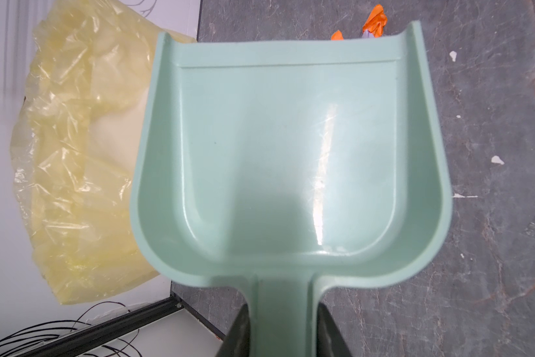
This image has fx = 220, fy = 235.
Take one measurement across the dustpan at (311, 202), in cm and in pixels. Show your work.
True size ≈ 13.7 cm
Opposite edges: (130, 212), (451, 196)
Apparent size = √((451 − 130)² + (212 − 196)²) = 321 px
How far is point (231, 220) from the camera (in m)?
0.12
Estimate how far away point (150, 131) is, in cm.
11.0
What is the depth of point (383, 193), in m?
0.12
